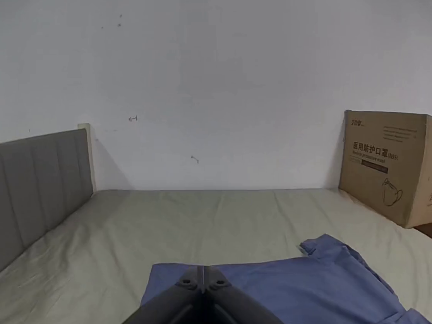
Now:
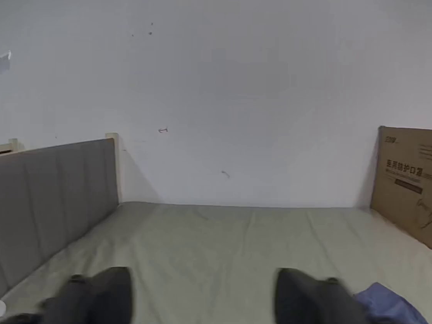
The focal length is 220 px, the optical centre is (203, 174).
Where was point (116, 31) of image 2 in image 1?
[87, 23]
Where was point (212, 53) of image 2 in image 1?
[180, 43]
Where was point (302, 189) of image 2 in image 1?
[270, 171]
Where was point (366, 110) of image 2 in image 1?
[331, 95]
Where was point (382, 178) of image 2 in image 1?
[349, 160]
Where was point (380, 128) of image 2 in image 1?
[346, 112]
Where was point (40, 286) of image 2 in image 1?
[21, 272]
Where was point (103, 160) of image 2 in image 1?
[75, 150]
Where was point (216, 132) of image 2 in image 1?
[184, 119]
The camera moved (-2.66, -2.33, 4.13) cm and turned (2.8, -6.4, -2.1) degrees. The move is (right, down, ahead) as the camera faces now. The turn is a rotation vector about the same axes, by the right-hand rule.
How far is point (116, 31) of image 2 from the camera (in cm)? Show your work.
In image 1: (87, 23)
Lens distortion: too large to triangulate
Depth by eye ≈ 102.3 cm
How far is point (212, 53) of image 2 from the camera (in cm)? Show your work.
In image 1: (180, 43)
Lens distortion: too large to triangulate
Depth by eye ≈ 102.7 cm
